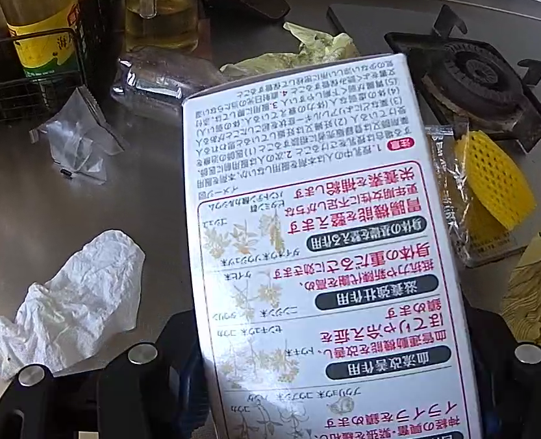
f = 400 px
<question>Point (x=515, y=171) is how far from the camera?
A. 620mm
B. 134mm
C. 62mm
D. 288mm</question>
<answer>D</answer>
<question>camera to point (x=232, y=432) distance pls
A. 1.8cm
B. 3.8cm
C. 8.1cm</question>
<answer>C</answer>
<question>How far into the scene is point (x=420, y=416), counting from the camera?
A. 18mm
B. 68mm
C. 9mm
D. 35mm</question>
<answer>B</answer>
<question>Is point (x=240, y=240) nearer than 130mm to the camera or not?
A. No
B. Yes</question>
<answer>B</answer>
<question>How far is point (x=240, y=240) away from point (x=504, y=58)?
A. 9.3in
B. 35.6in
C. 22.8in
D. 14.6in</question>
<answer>C</answer>
